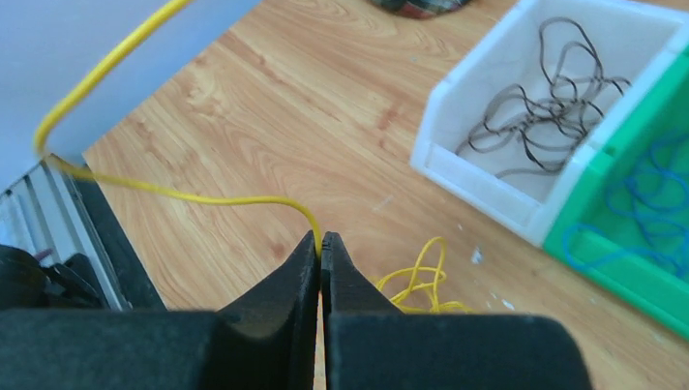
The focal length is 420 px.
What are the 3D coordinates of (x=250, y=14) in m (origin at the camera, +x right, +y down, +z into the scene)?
(-0.137, -0.264, 0.598)

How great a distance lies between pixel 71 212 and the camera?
509 mm

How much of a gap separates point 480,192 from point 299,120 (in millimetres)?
227

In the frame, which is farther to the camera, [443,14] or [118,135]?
[118,135]

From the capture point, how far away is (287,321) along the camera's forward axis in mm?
70

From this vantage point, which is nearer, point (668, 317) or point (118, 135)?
point (668, 317)

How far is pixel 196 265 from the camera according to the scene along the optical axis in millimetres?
406

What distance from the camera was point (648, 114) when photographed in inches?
9.95

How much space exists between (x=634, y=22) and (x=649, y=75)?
0.058 meters

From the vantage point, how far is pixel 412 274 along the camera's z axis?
33.2 centimetres

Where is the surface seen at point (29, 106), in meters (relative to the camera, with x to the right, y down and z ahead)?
(-0.410, -0.115, 0.531)

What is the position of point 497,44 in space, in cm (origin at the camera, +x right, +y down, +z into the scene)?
(12.1, -11.9, 32.5)

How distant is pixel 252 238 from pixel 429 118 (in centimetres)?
20.1

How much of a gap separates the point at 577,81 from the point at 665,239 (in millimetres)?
140

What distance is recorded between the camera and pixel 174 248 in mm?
426

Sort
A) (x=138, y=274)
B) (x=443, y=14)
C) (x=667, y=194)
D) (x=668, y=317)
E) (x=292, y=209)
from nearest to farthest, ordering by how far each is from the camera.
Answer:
(x=668, y=317), (x=667, y=194), (x=292, y=209), (x=138, y=274), (x=443, y=14)

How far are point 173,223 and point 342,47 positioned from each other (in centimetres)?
27.9

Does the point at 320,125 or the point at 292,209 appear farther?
the point at 320,125

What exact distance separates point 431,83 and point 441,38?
0.217 feet

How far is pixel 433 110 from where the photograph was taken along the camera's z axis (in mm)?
319

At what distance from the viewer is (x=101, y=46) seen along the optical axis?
543mm

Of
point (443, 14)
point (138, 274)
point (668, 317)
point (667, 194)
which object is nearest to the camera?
point (668, 317)

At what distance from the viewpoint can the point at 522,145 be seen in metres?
0.350
